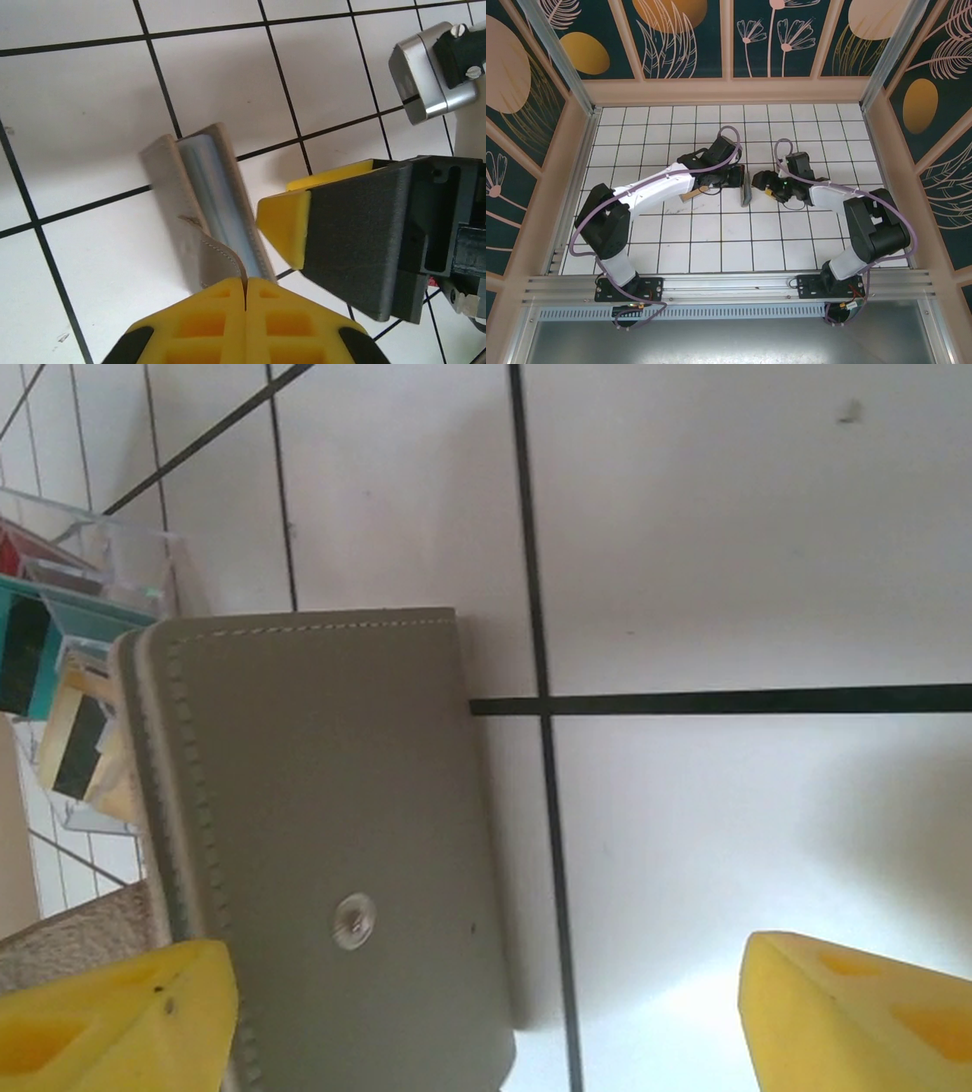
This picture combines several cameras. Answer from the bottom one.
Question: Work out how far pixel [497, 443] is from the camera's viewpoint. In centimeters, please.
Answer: ~14.5 cm

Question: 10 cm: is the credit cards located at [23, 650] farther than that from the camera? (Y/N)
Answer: Y

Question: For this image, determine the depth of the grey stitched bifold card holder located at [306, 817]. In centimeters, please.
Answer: ~11.9 cm

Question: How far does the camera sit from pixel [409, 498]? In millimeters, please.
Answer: ~168 mm

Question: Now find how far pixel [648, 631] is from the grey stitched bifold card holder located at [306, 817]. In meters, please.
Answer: ~0.069 m

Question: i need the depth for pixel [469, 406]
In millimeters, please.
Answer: ~150 mm

